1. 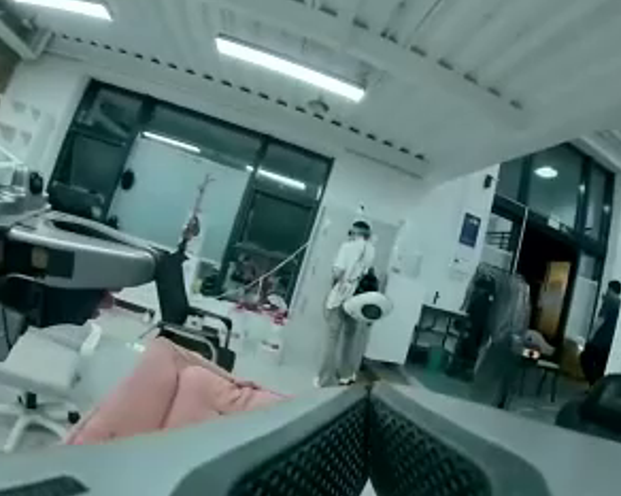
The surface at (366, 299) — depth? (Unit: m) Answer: The depth is 2.68 m.
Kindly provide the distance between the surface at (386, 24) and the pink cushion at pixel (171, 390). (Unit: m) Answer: Approximately 2.37 m.
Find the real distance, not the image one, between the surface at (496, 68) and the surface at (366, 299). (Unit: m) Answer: 2.10 m
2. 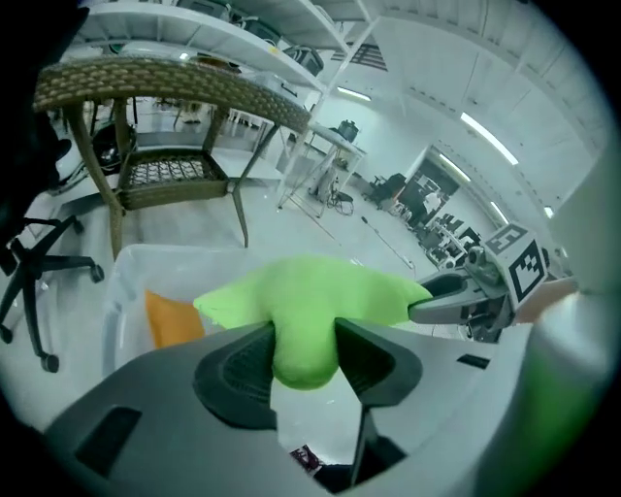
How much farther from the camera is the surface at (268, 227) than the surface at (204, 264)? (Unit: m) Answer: Something like 0.39 m.
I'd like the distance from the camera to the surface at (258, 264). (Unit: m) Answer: Roughly 0.72 m.
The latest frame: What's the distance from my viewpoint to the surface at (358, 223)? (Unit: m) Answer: It's about 1.82 m away.
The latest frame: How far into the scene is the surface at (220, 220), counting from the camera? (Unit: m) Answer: The surface at (220, 220) sits about 0.79 m away.
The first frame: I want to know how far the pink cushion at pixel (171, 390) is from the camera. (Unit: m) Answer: I'd say 0.88 m.
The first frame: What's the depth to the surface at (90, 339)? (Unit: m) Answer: Roughly 1.39 m.
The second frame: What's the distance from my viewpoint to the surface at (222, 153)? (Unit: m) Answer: Its depth is about 1.12 m.
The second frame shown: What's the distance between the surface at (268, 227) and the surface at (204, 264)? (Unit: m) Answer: Somewhere around 0.50 m.
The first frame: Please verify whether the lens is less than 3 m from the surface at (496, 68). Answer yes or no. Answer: yes
